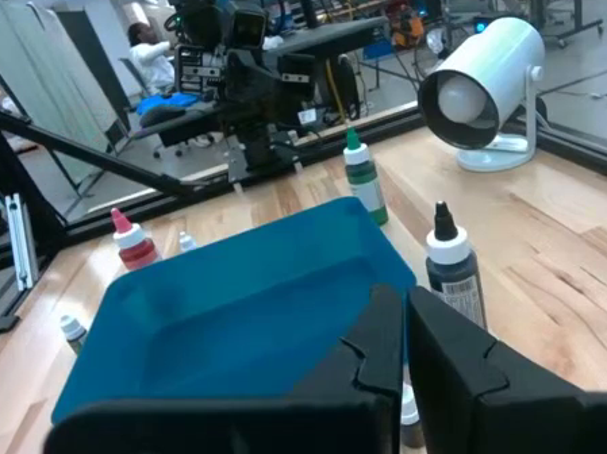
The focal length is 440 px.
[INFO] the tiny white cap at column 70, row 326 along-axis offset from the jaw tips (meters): 0.270
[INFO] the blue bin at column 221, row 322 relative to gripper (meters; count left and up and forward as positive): [0.148, -0.187, 0.277]
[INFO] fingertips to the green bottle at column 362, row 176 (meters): 0.387
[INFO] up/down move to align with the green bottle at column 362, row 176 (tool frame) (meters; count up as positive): -0.065
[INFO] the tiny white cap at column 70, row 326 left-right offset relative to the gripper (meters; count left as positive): 0.295
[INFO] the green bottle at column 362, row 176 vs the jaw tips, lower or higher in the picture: higher
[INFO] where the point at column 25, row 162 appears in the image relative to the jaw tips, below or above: above
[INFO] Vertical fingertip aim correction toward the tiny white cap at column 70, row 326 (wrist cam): down
